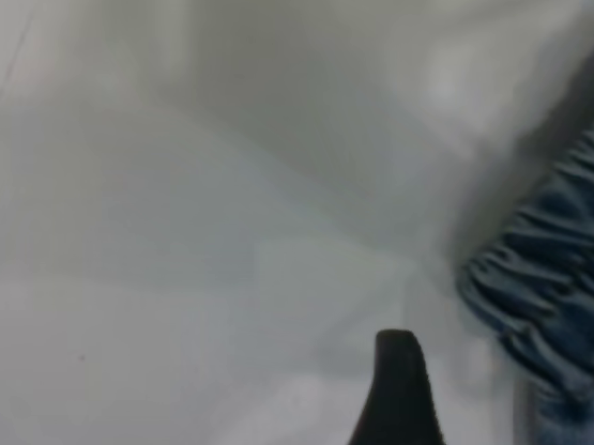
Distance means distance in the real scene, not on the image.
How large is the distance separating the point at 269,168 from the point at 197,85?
2.4cm

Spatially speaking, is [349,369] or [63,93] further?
[349,369]

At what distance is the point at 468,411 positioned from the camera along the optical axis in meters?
0.184

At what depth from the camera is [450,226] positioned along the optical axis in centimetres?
16.0

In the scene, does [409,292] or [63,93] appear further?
[409,292]

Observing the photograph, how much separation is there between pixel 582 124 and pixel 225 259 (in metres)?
0.090

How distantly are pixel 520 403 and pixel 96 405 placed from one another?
0.377 ft

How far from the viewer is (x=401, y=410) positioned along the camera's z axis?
9.5 centimetres

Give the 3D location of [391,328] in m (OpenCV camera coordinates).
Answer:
(0.024, 0.028, 0.168)

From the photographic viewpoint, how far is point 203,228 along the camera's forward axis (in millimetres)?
150

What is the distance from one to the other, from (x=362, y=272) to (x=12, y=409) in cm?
9.0

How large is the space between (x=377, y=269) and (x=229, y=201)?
1.60 inches

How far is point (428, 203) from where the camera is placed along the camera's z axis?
0.515 feet

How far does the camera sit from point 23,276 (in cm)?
14.7

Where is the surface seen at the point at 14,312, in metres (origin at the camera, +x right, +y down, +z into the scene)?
(-0.063, 0.020, 0.150)

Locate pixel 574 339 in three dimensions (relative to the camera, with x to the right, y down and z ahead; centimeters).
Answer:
(6.5, 2.7, 15.2)

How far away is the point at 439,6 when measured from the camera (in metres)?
0.140

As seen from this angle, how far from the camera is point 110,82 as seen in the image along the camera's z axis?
0.136 meters

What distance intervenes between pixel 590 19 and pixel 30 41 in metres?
0.118

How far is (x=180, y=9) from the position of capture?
0.133 meters
